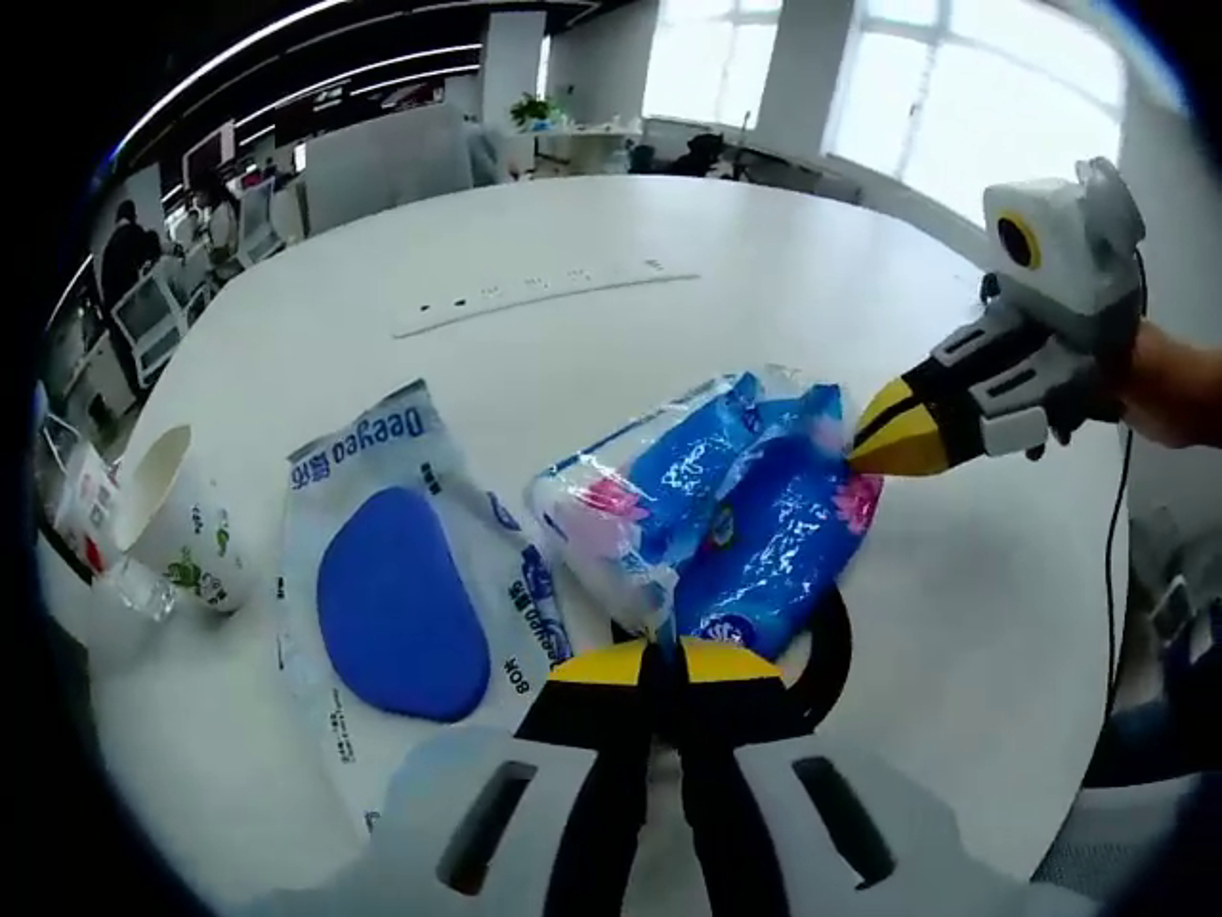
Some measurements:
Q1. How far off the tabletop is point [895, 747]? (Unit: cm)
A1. 0.0 centimetres.

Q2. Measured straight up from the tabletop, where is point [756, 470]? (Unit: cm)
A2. 4.8 centimetres.

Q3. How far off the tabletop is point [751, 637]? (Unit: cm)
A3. 3.2 centimetres.

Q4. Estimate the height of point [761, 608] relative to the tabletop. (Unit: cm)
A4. 3.3 centimetres.

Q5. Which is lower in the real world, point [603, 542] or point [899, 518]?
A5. Point [899, 518].

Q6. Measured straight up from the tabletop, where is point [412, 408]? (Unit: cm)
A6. 2.2 centimetres.

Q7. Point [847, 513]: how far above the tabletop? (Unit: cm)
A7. 3.6 centimetres.

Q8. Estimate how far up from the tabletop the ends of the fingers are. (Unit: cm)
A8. 3.3 centimetres.

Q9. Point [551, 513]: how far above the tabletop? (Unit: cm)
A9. 4.4 centimetres.

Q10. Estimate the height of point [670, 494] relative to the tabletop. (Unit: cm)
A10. 4.5 centimetres.

